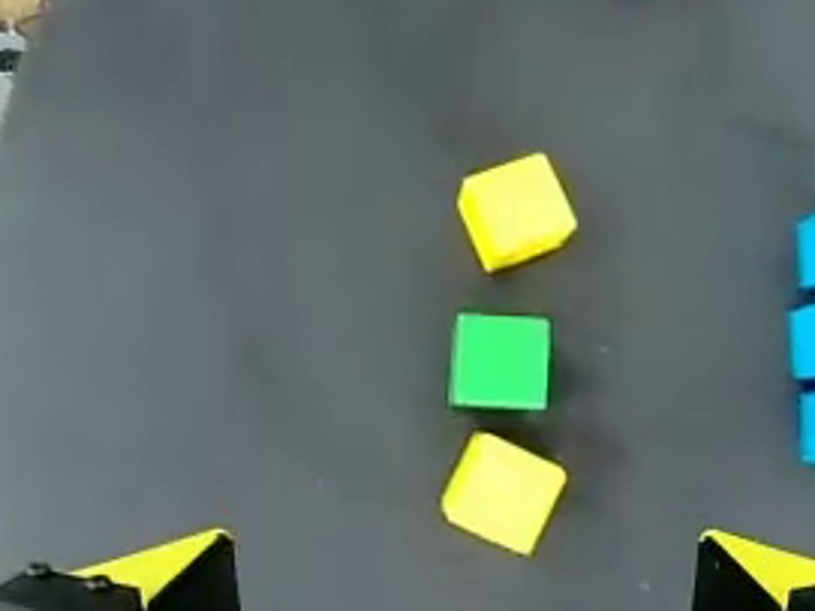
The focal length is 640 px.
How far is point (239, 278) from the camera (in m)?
0.226
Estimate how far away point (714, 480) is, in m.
0.234
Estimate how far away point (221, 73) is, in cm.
23.7
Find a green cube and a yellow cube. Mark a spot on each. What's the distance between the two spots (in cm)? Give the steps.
Green cube: at (500, 356), depth ~ 20.2 cm
Yellow cube: at (518, 218), depth ~ 21.0 cm
Gap across the image ~ 4.6 cm
Depth gap = 21.0 - 20.2 = 0.8 cm
Distance = sqrt(gap across the image**2 + depth gap**2) = sqrt(4.6**2 + 0.8**2) = 4.7 cm
